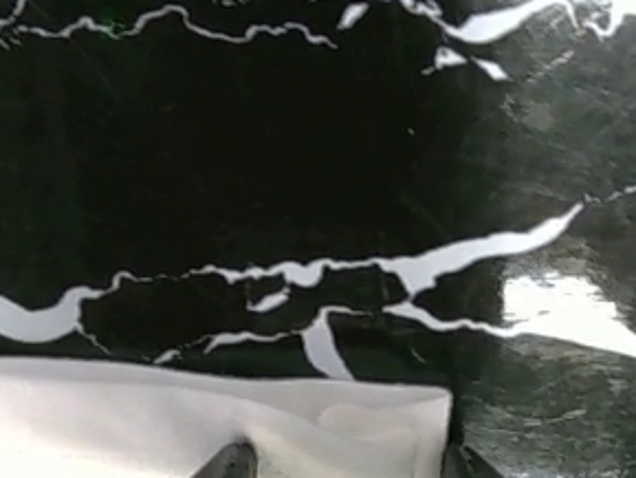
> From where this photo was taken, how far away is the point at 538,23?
That's 0.117 meters.
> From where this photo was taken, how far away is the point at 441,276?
That's 0.133 meters.
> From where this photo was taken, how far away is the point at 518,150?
That's 0.125 meters.
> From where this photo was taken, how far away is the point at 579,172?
That's 0.126 meters.
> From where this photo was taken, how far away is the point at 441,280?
That's 0.134 meters.
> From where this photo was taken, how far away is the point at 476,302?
That's 0.135 meters.
